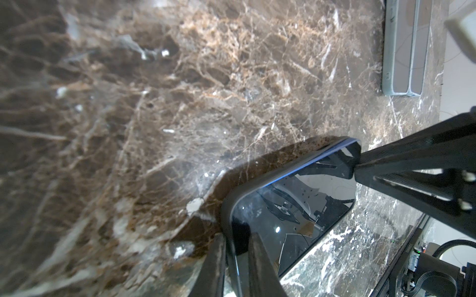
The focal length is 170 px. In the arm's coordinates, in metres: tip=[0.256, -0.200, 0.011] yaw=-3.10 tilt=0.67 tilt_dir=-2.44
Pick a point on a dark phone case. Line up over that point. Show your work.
Dark phone case: at (226, 205)
Where the gripper would land: (234, 244)
Gap right in the image ~ -0.004 m
Gap up in the image ~ 0.021 m
Image right, in the arm's axes = (cos(yaw), sin(yaw)) = (cos(-3.10), sin(-3.10)) = (-0.999, -0.042)
Image up, in the arm's axes = (-sin(yaw), cos(yaw)) = (0.042, -0.999)
Move = gap right * image right + gap up * image up = -0.004 * (-0.999, -0.042) + 0.021 * (0.042, -0.999) = (0.005, -0.021) m
Goal = tip + move = (0.256, -0.200) + (0.005, -0.021) = (0.261, -0.221) m
Length of the move = sqrt(0.005**2 + (-0.021)**2) = 0.022 m
Lined up already (within 0.02 m)? 0.022 >= 0.02, so no
